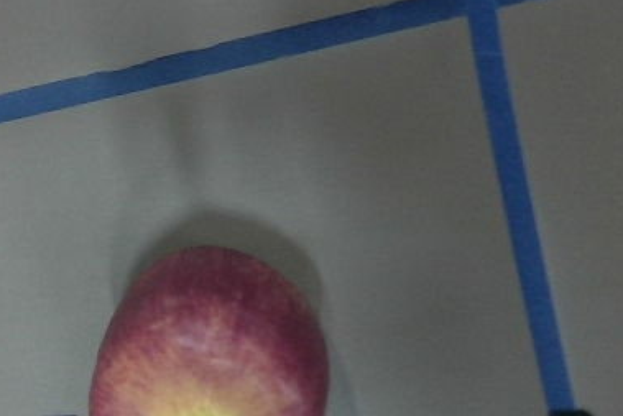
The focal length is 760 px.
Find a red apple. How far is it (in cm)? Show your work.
Position in the image: (209, 383)
Opposite edges: (100, 355), (323, 411)
Size in pixels = √((323 - 100)² + (411 - 355)²) = 230 px
True size ≈ 6.8 cm
Distance from the camera = focal length · true size / size in pixels = 760 · 6.8 / 230 = 22.5 cm
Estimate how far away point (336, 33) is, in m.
0.258
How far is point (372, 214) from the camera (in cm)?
26.5
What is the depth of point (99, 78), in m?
0.262
